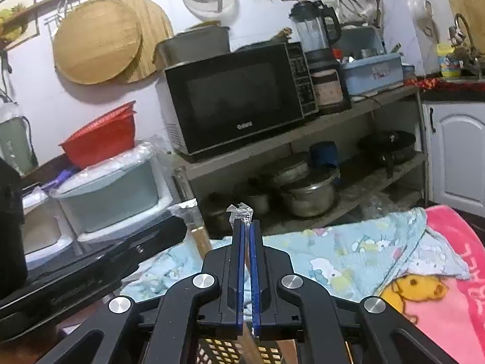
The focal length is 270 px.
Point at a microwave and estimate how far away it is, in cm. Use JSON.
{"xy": [220, 101], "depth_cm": 75.3}
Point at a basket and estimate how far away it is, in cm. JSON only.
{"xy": [107, 137], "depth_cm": 69.3}
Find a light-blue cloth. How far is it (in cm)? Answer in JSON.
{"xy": [357, 258], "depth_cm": 46.5}
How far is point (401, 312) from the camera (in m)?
0.327
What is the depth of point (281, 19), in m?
1.183
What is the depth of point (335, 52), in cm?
97.4
